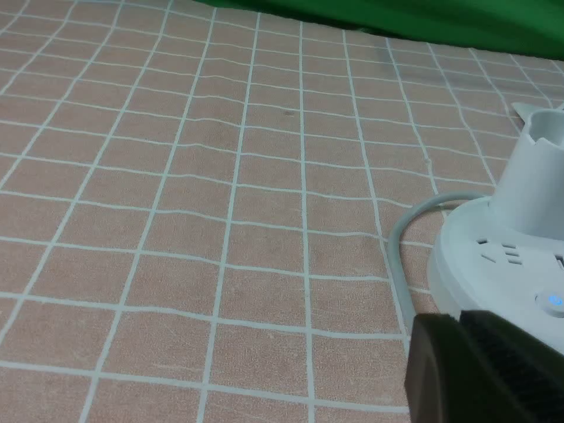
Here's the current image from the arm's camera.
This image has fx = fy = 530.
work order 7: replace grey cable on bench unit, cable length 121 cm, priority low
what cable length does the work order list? the work order lists a cable length of 121 cm.
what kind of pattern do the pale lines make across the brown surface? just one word grid
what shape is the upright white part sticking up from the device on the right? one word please cylindrical
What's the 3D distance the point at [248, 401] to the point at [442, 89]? roughly 40.6 cm
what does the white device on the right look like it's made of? smooth white plastic
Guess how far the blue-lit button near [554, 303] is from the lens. roughly 27.0 cm
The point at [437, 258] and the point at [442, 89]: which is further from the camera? the point at [442, 89]
